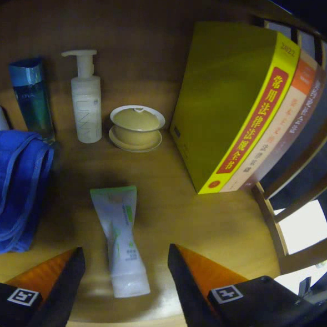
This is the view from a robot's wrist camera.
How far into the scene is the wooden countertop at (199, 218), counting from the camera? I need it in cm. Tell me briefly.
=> From where the picture was taken, the wooden countertop at (199, 218) is about 22.6 centimeters away.
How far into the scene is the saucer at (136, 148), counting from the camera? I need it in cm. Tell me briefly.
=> From where the picture was taken, the saucer at (136, 148) is about 27.9 centimeters away.
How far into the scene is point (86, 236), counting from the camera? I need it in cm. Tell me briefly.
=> From where the picture was taken, point (86, 236) is about 17.8 centimeters away.
